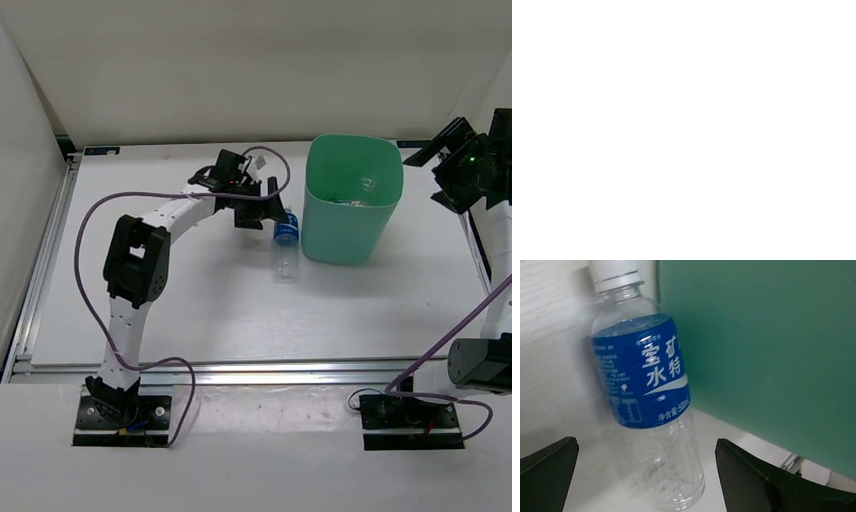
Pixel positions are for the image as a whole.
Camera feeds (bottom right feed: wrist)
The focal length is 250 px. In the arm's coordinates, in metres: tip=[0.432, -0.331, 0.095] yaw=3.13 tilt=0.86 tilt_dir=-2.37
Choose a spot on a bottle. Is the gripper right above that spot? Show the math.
Bottle: at (649, 387)
Spot straight below the gripper: (590, 413)
Error right in the image ≈ 0.020 m
Error up in the image ≈ 0.028 m
Image right, in the arm's axes = (cos(yaw), sin(yaw)) = (cos(3.13), sin(3.13)) = (-1.000, 0.012)
Image up, in the arm's axes = (-sin(yaw), cos(yaw)) = (-0.012, -1.000)
Move = error right × image right + error up × image up = 0.020 × (-1.000, 0.012) + 0.028 × (-0.012, -1.000) = (-0.020, -0.028) m
Goal = tip + move = (0.432, -0.331) + (-0.020, -0.028) = (0.412, -0.359) m
Distance to move = √((-0.020)² + (-0.028)²) = 0.034 m
Lined up (within 0.02 m)? 0.034 ≥ 0.02, so no
